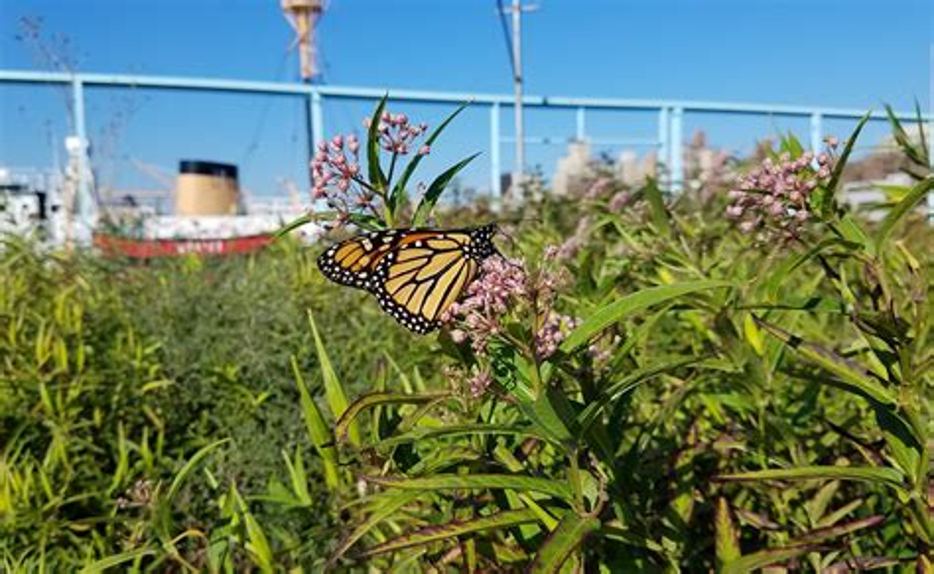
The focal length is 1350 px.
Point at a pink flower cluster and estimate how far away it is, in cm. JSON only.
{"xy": [505, 298], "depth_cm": 50.9}
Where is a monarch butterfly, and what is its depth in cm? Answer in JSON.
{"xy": [410, 269], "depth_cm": 58.3}
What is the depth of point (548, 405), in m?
0.513
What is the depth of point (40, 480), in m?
0.854
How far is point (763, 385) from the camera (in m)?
0.664
